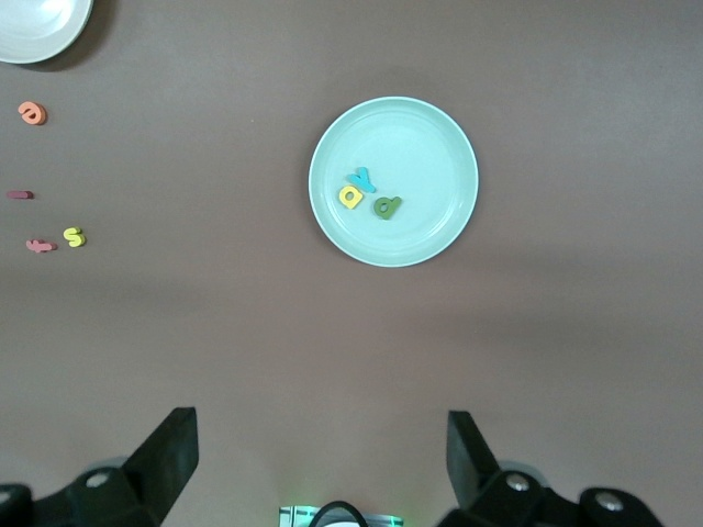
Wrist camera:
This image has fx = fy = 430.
In reality, the green plate is 0.199 m wide.
Looking through the camera, the green plate is about 0.503 m away.
